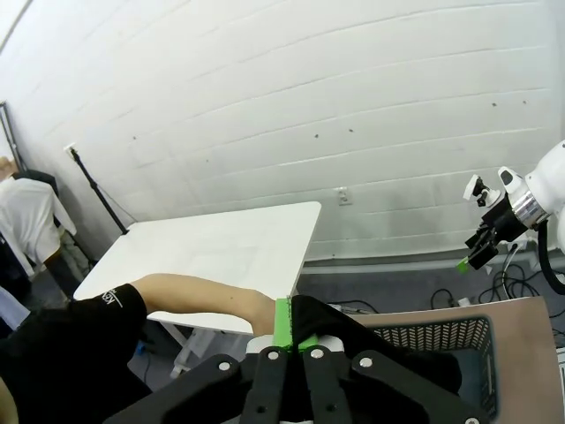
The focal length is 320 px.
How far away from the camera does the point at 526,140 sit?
47.37 inches

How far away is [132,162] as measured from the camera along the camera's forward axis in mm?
2078

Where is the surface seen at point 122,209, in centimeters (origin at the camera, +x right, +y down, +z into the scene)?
(-134.8, -2.9, 247.7)

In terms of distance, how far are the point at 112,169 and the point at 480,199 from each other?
7.807ft

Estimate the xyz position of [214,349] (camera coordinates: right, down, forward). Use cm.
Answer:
(-43.2, 87.6, 190.8)

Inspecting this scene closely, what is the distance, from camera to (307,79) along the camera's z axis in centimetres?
139.0

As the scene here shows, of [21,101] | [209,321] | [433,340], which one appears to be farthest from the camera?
[21,101]

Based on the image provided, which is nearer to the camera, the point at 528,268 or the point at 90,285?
the point at 90,285

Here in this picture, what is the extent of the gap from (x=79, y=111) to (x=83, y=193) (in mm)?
882

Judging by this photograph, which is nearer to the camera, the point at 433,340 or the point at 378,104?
the point at 433,340

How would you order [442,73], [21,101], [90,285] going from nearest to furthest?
[442,73]
[90,285]
[21,101]

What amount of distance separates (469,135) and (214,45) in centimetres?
130.0

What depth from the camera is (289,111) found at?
1.526 meters

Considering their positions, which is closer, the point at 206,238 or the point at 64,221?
the point at 206,238

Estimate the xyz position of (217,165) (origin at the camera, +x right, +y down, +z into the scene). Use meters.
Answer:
(-0.386, -0.284, 1.879)

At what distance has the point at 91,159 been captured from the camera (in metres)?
2.192

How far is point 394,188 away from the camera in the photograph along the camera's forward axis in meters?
1.628

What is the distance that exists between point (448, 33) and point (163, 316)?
5.106 ft

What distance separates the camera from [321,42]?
4.131ft

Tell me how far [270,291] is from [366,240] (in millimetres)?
1116

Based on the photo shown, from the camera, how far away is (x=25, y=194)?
2.048 meters

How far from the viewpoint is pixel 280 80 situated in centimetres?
143.3

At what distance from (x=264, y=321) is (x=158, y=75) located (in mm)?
1587
